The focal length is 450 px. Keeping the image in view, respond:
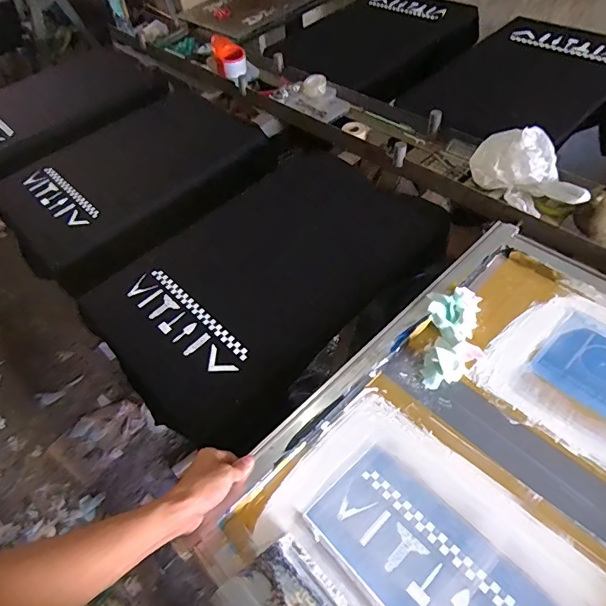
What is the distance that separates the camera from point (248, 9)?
216.9cm

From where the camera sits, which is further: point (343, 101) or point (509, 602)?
point (343, 101)

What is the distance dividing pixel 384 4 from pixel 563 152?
2.960 feet

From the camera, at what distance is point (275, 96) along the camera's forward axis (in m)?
1.26

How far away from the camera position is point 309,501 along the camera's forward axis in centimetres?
60.7

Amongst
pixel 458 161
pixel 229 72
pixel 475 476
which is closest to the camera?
pixel 475 476

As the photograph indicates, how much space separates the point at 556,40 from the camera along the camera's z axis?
140.2 centimetres

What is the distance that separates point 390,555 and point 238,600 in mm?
193

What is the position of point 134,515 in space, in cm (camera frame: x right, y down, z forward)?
(-18.8, 23.5, 49.8)

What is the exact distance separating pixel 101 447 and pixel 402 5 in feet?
6.82

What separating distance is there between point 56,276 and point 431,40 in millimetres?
1497

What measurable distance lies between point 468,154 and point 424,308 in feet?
1.56

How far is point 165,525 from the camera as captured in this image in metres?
0.51

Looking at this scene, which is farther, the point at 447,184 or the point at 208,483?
the point at 447,184

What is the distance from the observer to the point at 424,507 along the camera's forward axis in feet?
1.95

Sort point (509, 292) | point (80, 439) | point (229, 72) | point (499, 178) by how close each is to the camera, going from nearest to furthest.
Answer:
1. point (509, 292)
2. point (499, 178)
3. point (229, 72)
4. point (80, 439)

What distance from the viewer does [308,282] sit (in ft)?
3.79

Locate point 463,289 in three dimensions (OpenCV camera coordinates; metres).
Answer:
(0.270, -0.024, 0.766)

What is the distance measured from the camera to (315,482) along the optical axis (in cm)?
62.2

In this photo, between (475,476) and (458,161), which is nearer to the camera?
(475,476)

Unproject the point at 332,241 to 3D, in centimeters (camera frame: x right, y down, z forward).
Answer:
(7.5, -16.1, 117.0)

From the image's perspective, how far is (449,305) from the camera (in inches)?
29.56

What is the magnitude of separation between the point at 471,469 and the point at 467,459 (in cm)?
1.3
